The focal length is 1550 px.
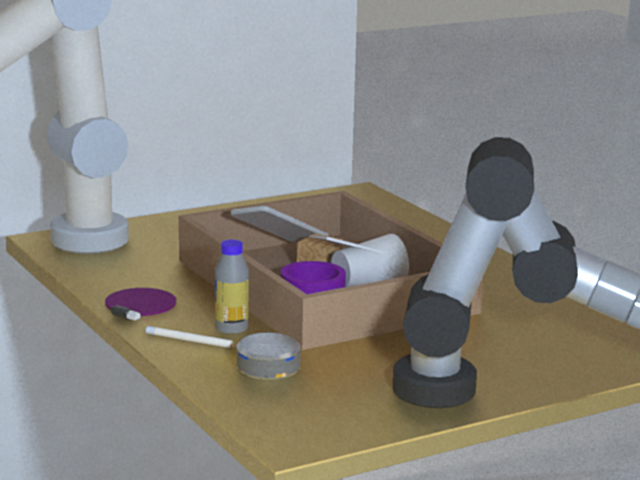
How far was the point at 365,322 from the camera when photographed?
2.166 m

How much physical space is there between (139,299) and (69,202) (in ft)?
0.936

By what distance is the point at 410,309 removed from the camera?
6.319 ft

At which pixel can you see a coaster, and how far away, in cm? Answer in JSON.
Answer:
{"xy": [142, 300], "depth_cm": 227.5}

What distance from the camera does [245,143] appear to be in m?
2.815

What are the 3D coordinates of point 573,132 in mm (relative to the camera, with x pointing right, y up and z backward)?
(965, 409, -5907)

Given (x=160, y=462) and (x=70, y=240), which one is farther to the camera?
(x=160, y=462)

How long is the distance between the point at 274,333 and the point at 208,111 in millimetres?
770

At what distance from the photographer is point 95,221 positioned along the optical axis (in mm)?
2481

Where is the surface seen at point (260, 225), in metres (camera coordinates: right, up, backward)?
(-0.093, 0.023, -2.418)

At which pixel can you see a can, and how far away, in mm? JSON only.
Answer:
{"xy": [268, 356], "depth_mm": 2017}

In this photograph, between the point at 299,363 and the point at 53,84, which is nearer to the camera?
the point at 299,363

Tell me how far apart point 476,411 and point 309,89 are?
104.5cm

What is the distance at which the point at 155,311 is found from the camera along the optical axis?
2.235 metres

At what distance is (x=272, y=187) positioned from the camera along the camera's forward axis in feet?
9.424

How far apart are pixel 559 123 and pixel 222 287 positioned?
405.0 cm

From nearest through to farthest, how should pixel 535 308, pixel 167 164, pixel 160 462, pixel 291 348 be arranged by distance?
pixel 291 348
pixel 535 308
pixel 167 164
pixel 160 462

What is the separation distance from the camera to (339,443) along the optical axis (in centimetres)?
186.0

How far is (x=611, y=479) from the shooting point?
10.695 ft
